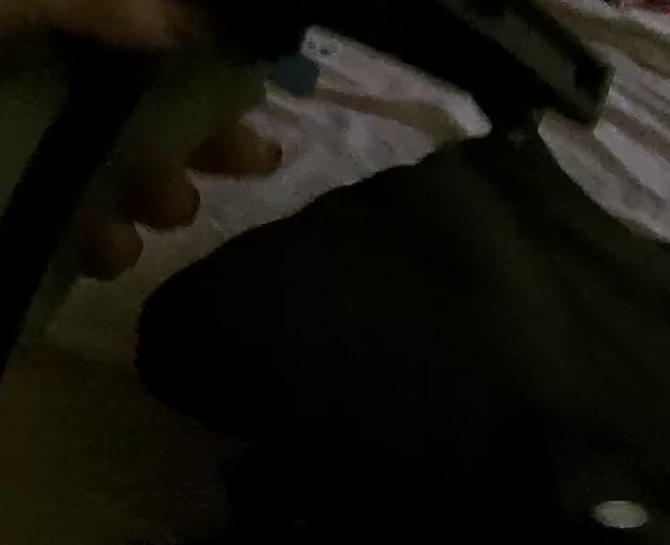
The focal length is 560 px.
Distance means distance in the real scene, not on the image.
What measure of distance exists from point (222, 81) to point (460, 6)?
2.13 inches

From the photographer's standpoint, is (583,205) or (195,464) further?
(583,205)

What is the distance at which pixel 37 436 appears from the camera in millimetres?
131

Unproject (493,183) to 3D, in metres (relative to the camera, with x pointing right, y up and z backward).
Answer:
(0.063, 0.036, -0.216)

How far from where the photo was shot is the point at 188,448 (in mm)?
138

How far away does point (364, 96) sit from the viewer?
293 mm

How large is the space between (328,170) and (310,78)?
0.044 meters

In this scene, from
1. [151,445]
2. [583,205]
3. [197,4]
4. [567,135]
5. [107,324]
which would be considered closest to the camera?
[197,4]

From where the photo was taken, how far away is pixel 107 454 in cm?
13.2

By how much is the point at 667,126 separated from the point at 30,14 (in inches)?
15.69

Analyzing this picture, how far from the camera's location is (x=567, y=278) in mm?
184

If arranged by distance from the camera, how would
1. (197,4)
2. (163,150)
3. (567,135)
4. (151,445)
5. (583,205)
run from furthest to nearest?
(567,135) → (583,205) → (151,445) → (163,150) → (197,4)

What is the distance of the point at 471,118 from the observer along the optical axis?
290 mm

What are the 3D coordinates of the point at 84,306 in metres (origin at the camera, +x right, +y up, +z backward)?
(-0.082, -0.011, -0.167)

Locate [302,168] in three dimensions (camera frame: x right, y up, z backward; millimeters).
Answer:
(-15, 45, -242)

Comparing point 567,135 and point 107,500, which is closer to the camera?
point 107,500

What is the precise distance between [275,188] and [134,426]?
4.75 inches

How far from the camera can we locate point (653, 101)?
14.46 inches

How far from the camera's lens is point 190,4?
0.304 ft

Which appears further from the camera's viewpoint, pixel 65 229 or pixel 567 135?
pixel 567 135

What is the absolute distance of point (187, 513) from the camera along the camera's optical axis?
124 millimetres

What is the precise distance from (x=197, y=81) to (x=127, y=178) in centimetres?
2.5
